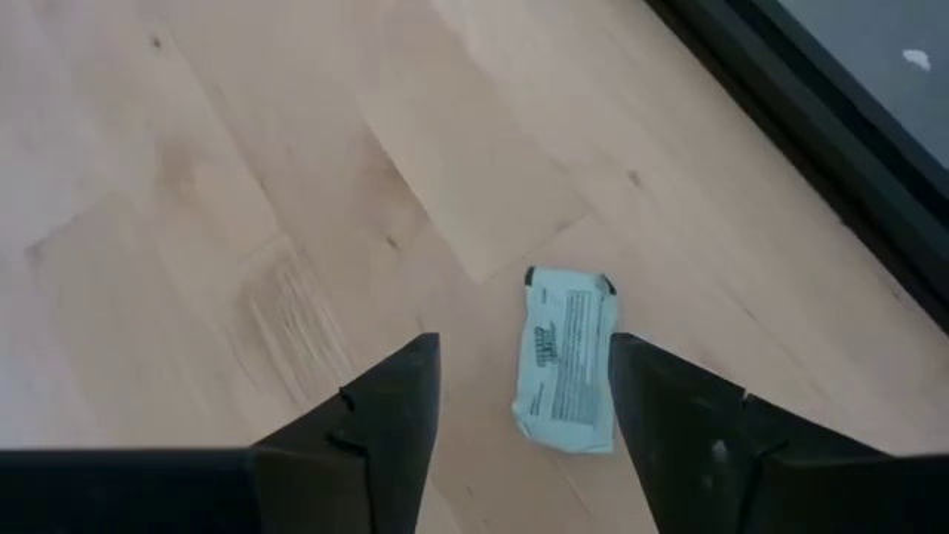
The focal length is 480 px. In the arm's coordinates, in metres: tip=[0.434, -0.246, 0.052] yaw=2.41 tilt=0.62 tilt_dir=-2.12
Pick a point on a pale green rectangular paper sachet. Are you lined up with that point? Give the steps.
Pale green rectangular paper sachet: pixel (565, 399)
Spot straight below the gripper: (528, 364)
Gap right in the picture ≈ 0.012 m
Gap up in the picture ≈ -0.011 m
Picture right, in the arm's axes = (cos(yaw), sin(yaw)) = (cos(2.41), sin(2.41)) = (-0.744, 0.668)
Picture up, in the arm's axes = (-sin(yaw), cos(yaw)) = (-0.668, -0.744)
Move = gap right * picture right + gap up * picture up = 0.012 * (-0.744, 0.668) + (-0.011) * (-0.668, -0.744) = (-0.002, 0.016) m
New position = tip + move = (0.434, -0.246) + (-0.002, 0.016) = (0.432, -0.230) m
Length of the move = sqrt((-0.002)^2 + 0.016^2) = 0.016 m
Lined up (within 0.02 m)? 0.016 < 0.02, so yes
